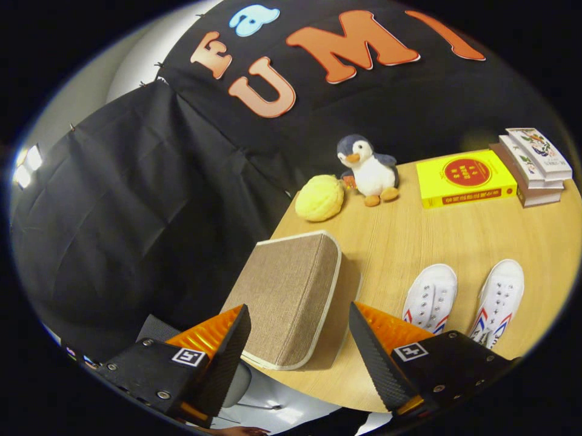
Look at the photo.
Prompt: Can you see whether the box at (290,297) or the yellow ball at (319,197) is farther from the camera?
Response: The yellow ball lies farther out.

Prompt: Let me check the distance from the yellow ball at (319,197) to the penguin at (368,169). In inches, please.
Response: Around 7.1 in, point to point.

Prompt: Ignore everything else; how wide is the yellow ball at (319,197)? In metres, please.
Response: Probably around 0.157 m.

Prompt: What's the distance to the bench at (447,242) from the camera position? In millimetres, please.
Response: 327 mm.

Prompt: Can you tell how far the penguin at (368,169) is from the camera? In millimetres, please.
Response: It's about 516 mm away.

